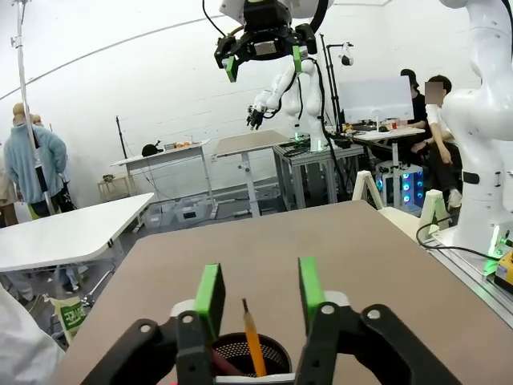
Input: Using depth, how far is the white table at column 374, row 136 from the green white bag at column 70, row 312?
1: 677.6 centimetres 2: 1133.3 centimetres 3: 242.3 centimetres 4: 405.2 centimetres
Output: 3
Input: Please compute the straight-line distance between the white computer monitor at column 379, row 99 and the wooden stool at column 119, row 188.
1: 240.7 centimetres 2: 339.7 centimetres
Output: 2
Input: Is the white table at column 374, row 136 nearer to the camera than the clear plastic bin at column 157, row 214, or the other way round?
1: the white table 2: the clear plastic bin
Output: 1
